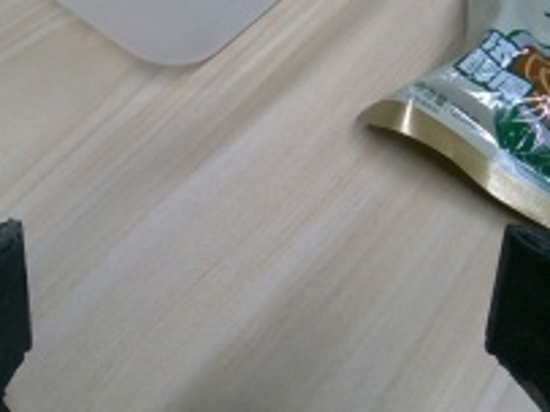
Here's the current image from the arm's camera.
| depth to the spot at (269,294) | 16.8 cm. |
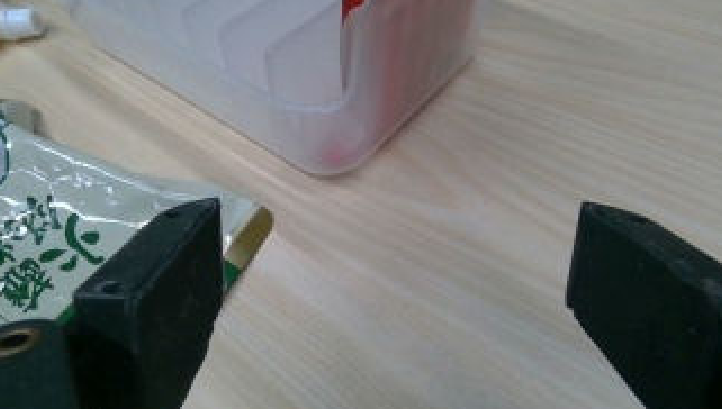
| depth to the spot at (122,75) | 27.7 cm. |
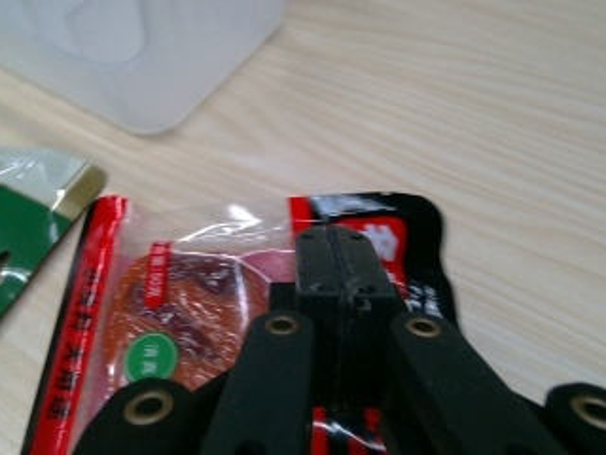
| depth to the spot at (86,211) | 18.6 cm. |
